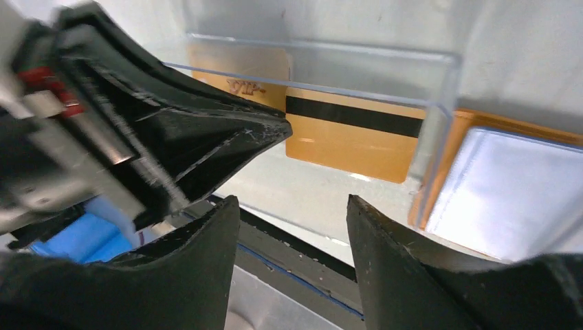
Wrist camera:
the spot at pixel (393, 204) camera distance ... 228 millimetres
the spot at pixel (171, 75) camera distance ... 158 millimetres
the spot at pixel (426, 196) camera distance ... 206 millimetres
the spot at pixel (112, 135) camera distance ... 125 millimetres
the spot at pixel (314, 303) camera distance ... 390 millimetres
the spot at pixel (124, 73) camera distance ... 119 millimetres
